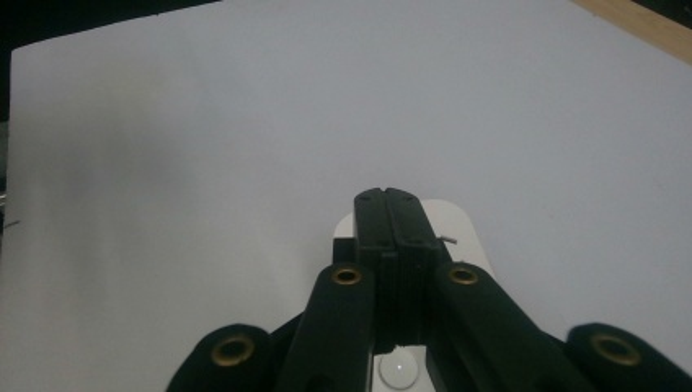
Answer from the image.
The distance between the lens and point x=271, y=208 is 22 cm.
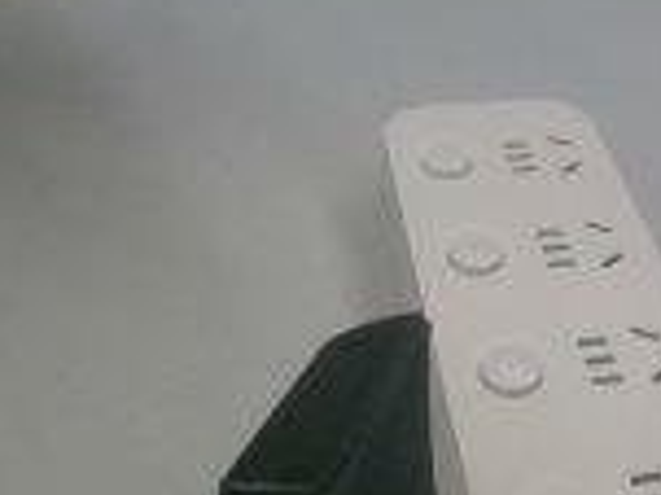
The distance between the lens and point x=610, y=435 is 21 cm.
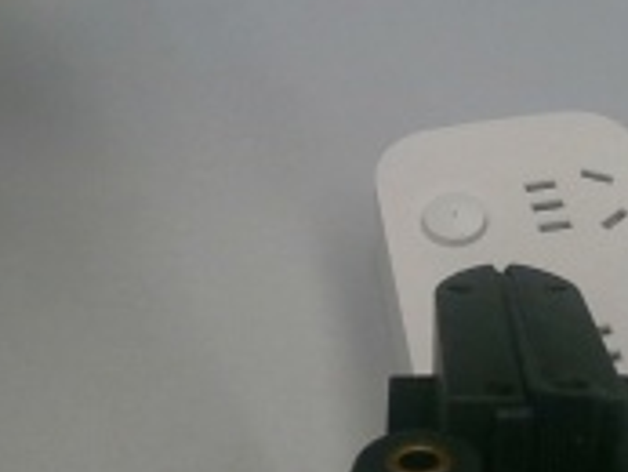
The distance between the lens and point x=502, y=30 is 28 cm.
